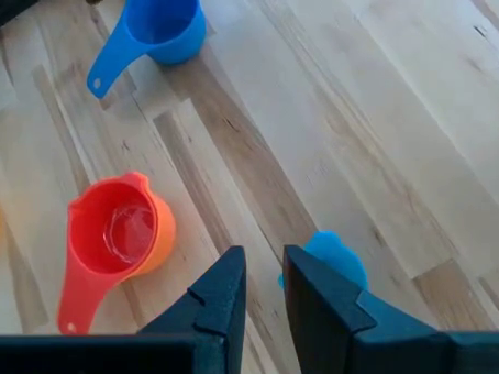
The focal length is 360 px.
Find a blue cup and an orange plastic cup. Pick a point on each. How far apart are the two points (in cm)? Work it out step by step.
Blue cup: pixel (162, 26), depth ≈ 36.7 cm
Orange plastic cup: pixel (120, 216), depth ≈ 33.5 cm
Offset across the image ≈ 19.7 cm
Depth offset = 36.7 − 33.5 = 3.2 cm
Total distance = √(offset across the image² + depth offset²) = √(19.7² + 3.2²) = 20.0 cm
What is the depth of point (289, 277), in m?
0.096
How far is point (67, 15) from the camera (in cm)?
41.6
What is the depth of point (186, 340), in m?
0.035
